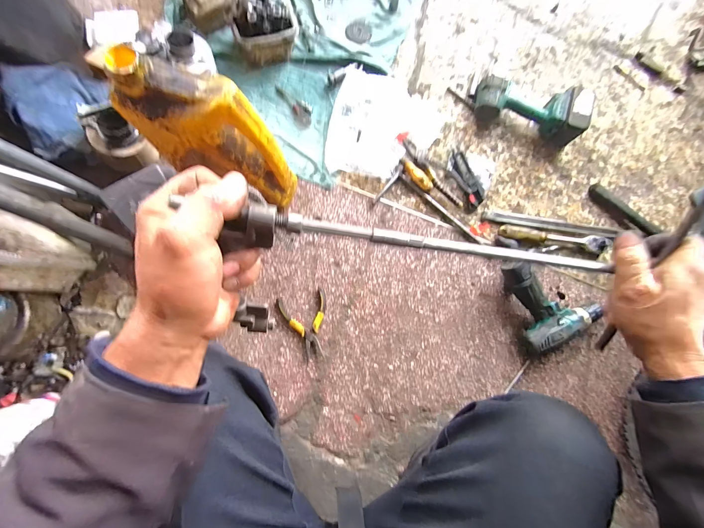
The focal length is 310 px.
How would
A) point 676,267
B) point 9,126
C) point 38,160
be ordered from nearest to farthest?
1. point 676,267
2. point 38,160
3. point 9,126

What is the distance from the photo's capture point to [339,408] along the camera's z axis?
62.1 centimetres

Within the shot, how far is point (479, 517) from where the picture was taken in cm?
29.3

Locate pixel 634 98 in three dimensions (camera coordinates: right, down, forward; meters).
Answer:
(0.723, -0.423, 0.785)

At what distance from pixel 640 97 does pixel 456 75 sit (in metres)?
0.486

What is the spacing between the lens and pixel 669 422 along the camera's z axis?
25.7 centimetres

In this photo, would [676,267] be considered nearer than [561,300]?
Yes

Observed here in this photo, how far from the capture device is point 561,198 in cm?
72.8

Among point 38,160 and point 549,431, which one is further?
point 38,160

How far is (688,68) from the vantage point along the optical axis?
0.816 metres

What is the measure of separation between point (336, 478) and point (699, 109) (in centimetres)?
125.3

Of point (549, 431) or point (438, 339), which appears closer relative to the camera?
point (549, 431)

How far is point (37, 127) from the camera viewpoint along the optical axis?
59.9cm

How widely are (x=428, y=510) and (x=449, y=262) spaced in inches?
18.23

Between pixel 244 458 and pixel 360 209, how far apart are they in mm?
512

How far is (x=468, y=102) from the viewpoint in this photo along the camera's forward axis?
744 mm

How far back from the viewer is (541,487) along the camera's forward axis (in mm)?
275

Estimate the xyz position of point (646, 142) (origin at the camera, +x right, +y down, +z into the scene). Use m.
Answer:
(0.742, -0.305, 0.772)

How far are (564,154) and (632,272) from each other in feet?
2.027

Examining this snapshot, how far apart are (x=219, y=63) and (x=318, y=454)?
87.4 centimetres

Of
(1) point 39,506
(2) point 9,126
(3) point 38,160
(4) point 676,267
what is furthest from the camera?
(2) point 9,126

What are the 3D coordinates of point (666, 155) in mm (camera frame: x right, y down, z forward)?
(791, -273, 769)

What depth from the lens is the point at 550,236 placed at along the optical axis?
69.5cm
